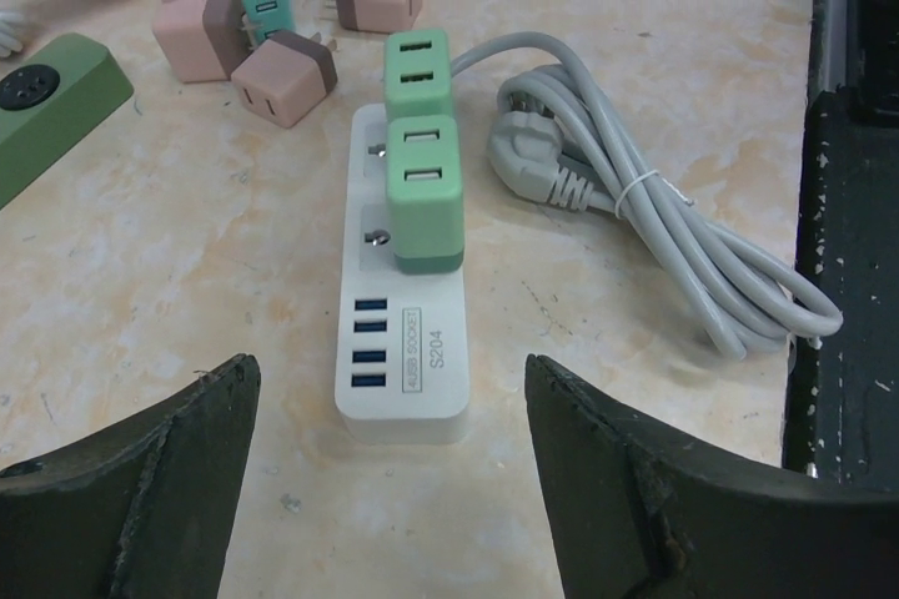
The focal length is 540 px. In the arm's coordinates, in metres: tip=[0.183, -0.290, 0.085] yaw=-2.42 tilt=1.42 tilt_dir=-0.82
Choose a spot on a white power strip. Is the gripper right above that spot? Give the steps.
White power strip: pixel (401, 393)
Spot straight below the gripper: (408, 423)
Error right in the image ≈ -0.002 m
Error up in the image ≈ 0.010 m
Image right, in the arm's axes = (cos(yaw), sin(yaw)) = (cos(-2.42), sin(-2.42)) = (-0.751, -0.661)
Image up, in the arm's axes = (-sin(yaw), cos(yaw)) = (0.661, -0.751)
Move = error right × image right + error up × image up = -0.002 × (-0.751, -0.661) + 0.010 × (0.661, -0.751) = (0.008, -0.006) m
Goal = tip + move = (0.183, -0.290) + (0.008, -0.006) = (0.191, -0.296) m
Distance to move = √(0.008² + (-0.006)²) = 0.010 m
Lined up (within 0.02 m)? 0.010 < 0.02, so yes
